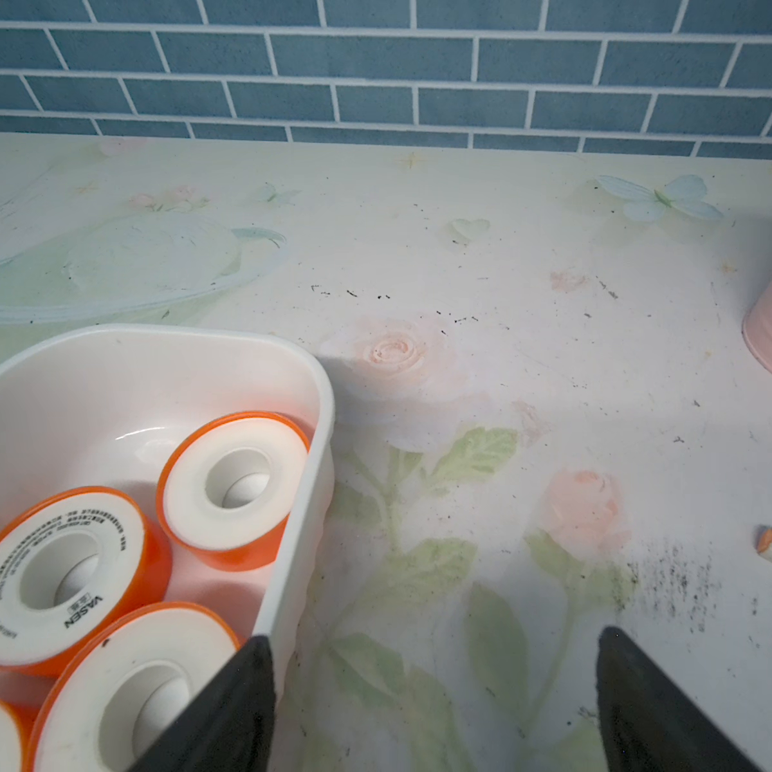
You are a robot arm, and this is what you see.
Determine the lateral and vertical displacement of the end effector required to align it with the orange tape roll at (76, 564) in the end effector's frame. left 16.4 centimeters; down 6.7 centimeters
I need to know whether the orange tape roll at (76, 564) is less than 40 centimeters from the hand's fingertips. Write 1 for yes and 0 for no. 1
